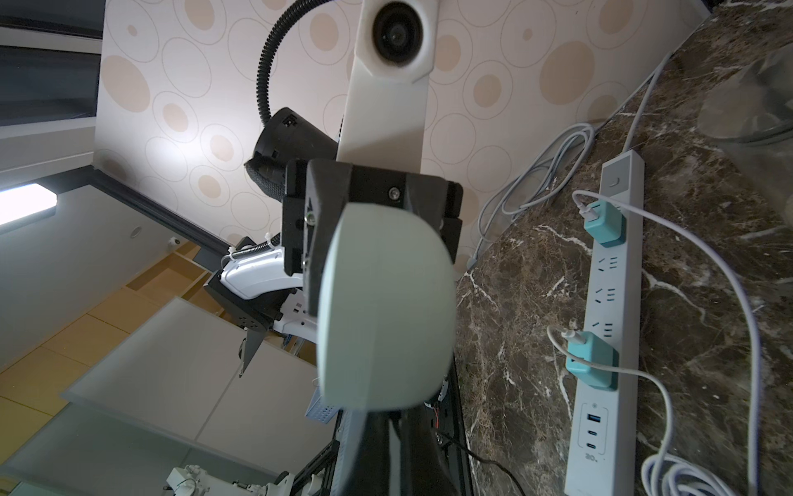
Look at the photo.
When the long grey power strip is dragged toward the photo's centre, which side of it trails, left or right?
Answer: right
Which side should I shove the plug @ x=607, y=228 from, right or left, so it slides out of the frame across the more distant side edge?
Answer: right
If the long grey power strip had to be moved to sit on the centre marker, should it go right or left?
Answer: left
